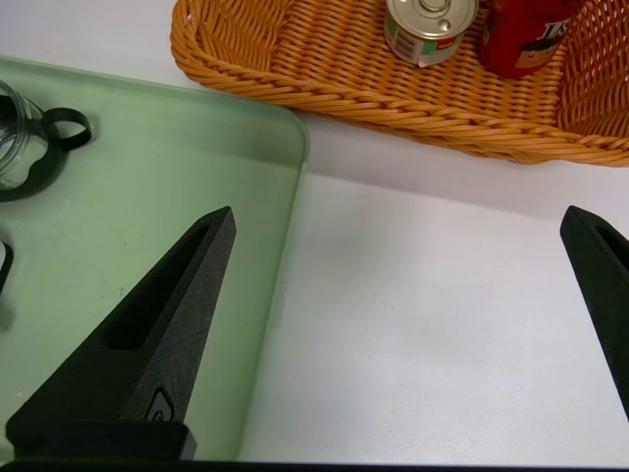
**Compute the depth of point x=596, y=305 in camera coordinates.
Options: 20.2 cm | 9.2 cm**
9.2 cm

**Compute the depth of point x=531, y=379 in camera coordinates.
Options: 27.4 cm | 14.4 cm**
27.4 cm

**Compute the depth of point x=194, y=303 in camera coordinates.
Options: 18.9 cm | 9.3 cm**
9.3 cm

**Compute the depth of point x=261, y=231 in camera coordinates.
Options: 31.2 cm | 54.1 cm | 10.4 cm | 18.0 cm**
31.2 cm

